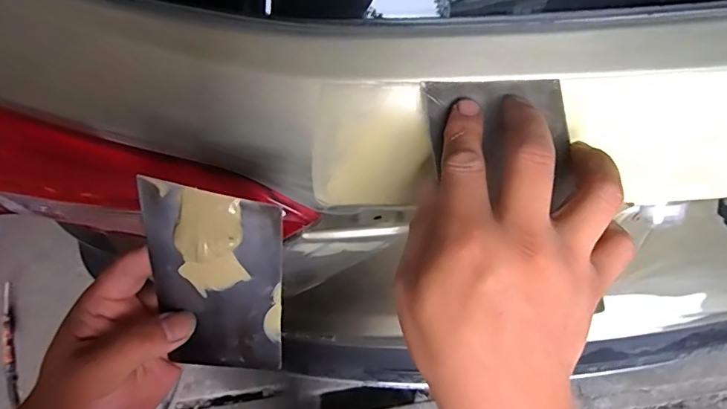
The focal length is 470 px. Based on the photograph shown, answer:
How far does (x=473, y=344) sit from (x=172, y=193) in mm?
166

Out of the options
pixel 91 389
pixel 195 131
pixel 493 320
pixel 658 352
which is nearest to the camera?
pixel 493 320

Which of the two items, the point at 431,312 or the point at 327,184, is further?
the point at 327,184

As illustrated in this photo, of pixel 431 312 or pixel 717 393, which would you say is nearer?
pixel 431 312

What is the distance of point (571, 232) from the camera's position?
0.210 meters

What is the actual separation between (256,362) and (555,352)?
0.191m

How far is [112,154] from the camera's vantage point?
0.320m

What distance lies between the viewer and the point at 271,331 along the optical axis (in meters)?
0.291

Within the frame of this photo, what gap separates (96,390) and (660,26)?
0.363m

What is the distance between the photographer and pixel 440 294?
0.669ft

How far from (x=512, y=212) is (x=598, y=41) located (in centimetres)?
12.2

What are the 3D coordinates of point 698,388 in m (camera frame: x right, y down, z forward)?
(0.947, 0.520, 1.322)

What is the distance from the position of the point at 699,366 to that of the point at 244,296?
5.033ft

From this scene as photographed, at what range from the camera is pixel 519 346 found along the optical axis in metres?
0.195

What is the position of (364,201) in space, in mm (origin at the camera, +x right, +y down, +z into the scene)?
(1, -2, 309)

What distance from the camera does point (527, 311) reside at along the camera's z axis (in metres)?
0.198

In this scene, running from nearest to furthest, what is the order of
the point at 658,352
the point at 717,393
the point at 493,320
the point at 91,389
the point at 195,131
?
the point at 493,320 < the point at 91,389 < the point at 195,131 < the point at 658,352 < the point at 717,393

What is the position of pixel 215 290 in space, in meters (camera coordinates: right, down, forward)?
(-0.087, 0.050, 0.274)

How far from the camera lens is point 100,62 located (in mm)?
287

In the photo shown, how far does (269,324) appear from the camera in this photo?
28.8 centimetres

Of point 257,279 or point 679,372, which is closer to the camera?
point 257,279

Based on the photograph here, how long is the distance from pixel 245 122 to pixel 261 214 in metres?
0.063

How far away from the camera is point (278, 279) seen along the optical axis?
0.884 ft
